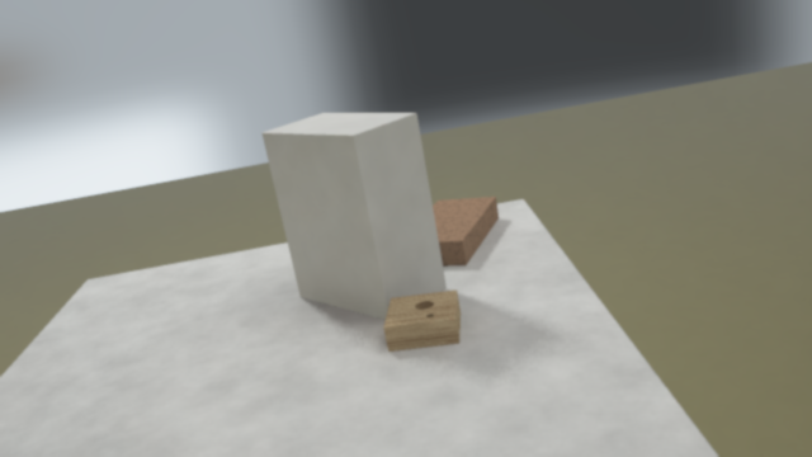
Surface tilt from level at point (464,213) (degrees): 0
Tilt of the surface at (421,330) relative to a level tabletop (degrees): 90
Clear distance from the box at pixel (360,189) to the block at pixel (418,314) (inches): 0.2
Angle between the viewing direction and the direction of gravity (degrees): 72
